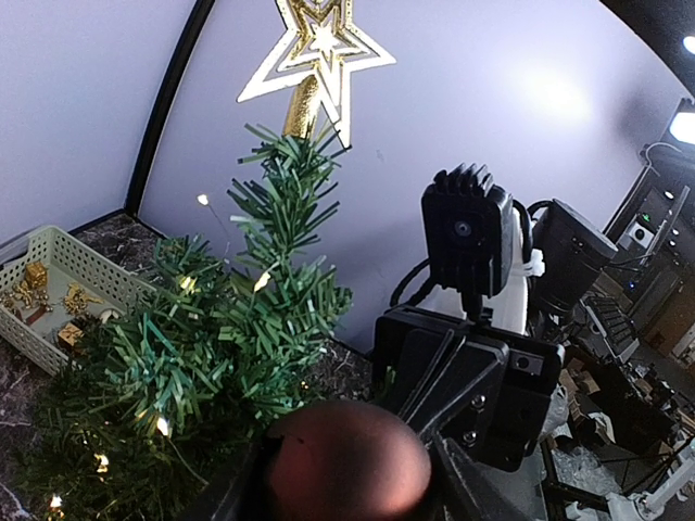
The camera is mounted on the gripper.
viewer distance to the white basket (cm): 55.0
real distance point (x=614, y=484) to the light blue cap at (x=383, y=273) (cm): not in the image
